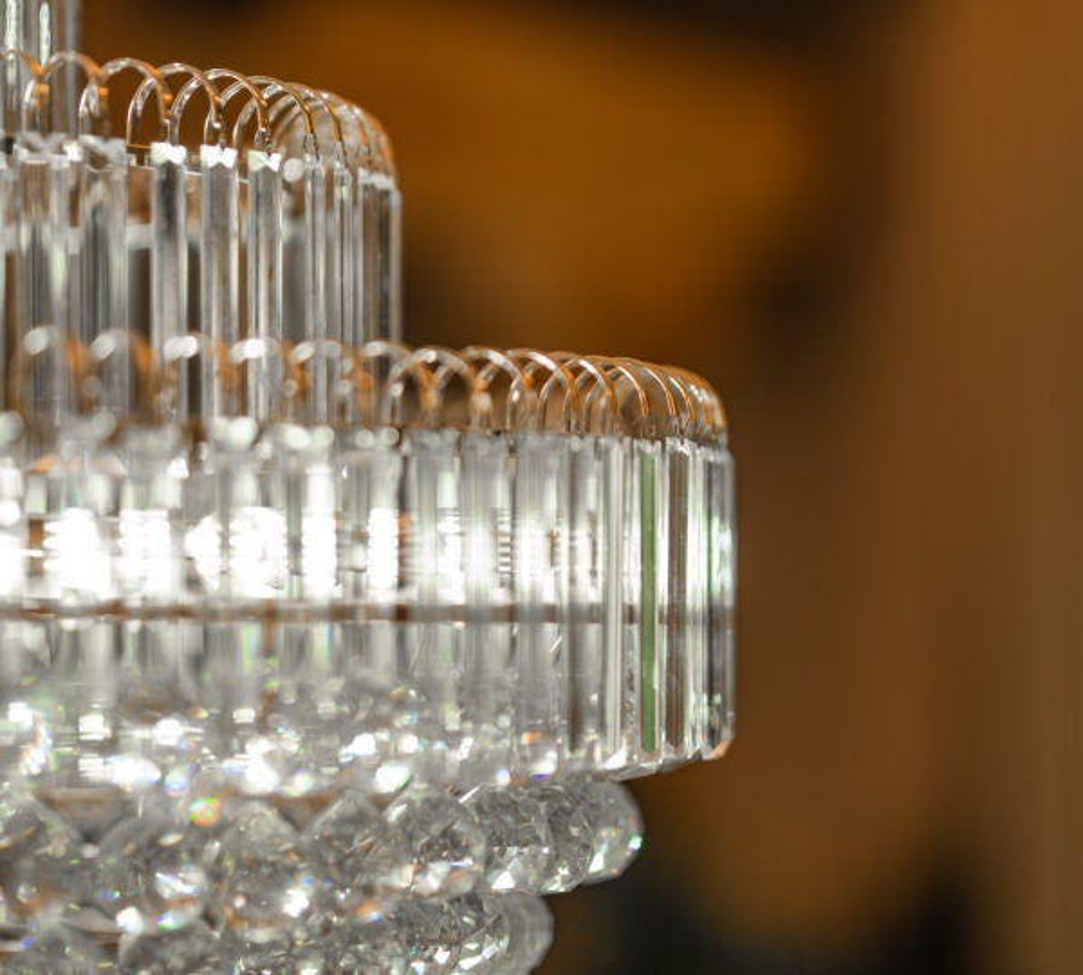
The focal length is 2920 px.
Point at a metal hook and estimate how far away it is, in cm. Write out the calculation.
Pixel: (105, 92)
Edge pixels: (80, 100), (165, 80)
Size in pixels = sqrt((165 - 80)**2 + (100 - 80)**2) = 87 px
Physical size ~ 2.7 cm
Depth = focal length * physical size / size in pixels = 2920 * 2.7 / 87 = 90.6 cm
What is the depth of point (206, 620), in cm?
80.3
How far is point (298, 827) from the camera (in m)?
0.852
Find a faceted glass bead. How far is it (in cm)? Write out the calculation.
Pixel: (264, 876)
Edge pixels: (255, 802), (269, 943)
Size in pixels = sqrt((269 - 255)**2 + (943 - 802)**2) = 142 px
Physical size ~ 4.1 cm
Depth = focal length * physical size / size in pixels = 2920 * 4.1 / 142 = 84.3 cm
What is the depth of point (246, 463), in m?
0.807
